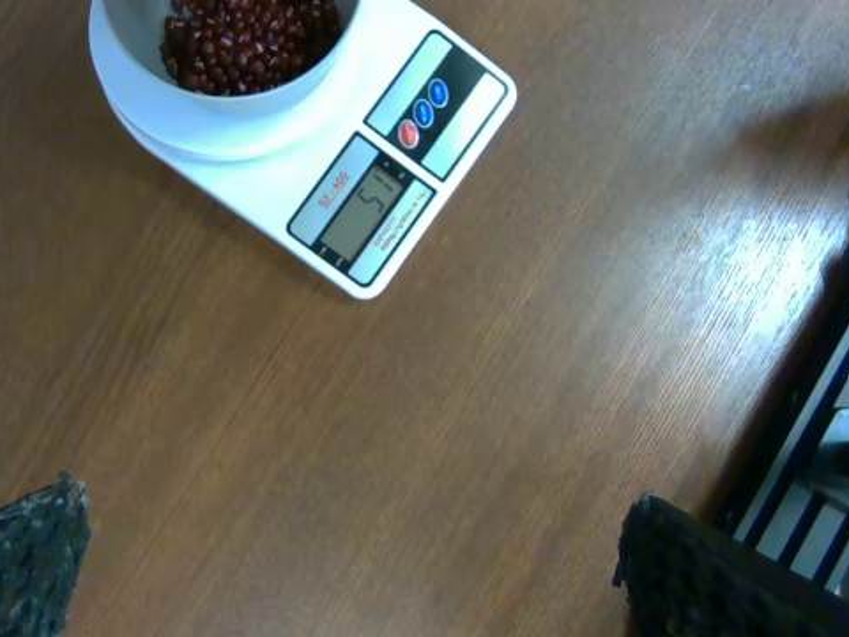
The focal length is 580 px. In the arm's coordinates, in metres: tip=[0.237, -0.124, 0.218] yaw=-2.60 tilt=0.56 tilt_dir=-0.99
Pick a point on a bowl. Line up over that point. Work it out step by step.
Bowl: at (140, 34)
Going straight down, the gripper lands at: (370, 421)
Offset right in the image ≈ -0.115 m
Offset up in the image ≈ 0.192 m
Image right, in the arm's axes = (cos(yaw), sin(yaw)) = (cos(-2.60), sin(-2.60)) = (-0.857, -0.516)
Image up, in the arm's axes = (-sin(yaw), cos(yaw)) = (0.516, -0.857)
Move = offset right · image right + offset up · image up = -0.115 · (-0.857, -0.516) + 0.192 · (0.516, -0.857) = (0.198, -0.105) m
Target = tip + move = (0.237, -0.124) + (0.198, -0.105) = (0.435, -0.229) m
Length of the move = √(0.198² + (-0.105)²) = 0.224 m
Lined up before moving (within 0.02 m)? 0.224 ≥ 0.02, so no
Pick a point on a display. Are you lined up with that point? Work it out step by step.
Display: at (372, 200)
Going straight down, the gripper lands at: (370, 421)
Offset right in the image ≈ 0.000 m
Offset up in the image ≈ 0.122 m
Image right, in the arm's axes = (cos(yaw), sin(yaw)) = (cos(-2.60), sin(-2.60)) = (-0.857, -0.516)
Image up, in the arm's axes = (-sin(yaw), cos(yaw)) = (0.516, -0.857)
Move = offset right · image right + offset up · image up = 0.000 · (-0.857, -0.516) + 0.122 · (0.516, -0.857) = (0.063, -0.105) m
Target = tip + move = (0.237, -0.124) + (0.063, -0.105) = (0.300, -0.229) m
Length of the move = √(0.063² + (-0.105)²) = 0.122 m
Lined up (within 0.02 m)? 0.122 ≥ 0.02, so no
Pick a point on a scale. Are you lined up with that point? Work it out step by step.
Scale: at (340, 168)
Going straight down, the gripper lands at: (370, 421)
Offset right in the image ≈ -0.018 m
Offset up in the image ≈ 0.138 m
Image right, in the arm's axes = (cos(yaw), sin(yaw)) = (cos(-2.60), sin(-2.60)) = (-0.857, -0.516)
Image up, in the arm's axes = (-sin(yaw), cos(yaw)) = (0.516, -0.857)
Move = offset right · image right + offset up · image up = -0.018 · (-0.857, -0.516) + 0.138 · (0.516, -0.857) = (0.087, -0.109) m
Target = tip + move = (0.237, -0.124) + (0.087, -0.109) = (0.324, -0.233) m
Length of the move = √(0.087² + (-0.109)²) = 0.139 m
Lined up (within 0.02 m)? 0.139 ≥ 0.02, so no
